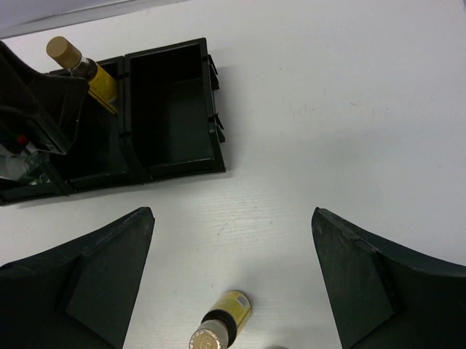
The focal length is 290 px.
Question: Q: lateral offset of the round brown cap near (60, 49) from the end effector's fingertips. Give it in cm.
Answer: 19.9 to the left

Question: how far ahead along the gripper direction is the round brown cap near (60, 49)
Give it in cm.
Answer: 24.1

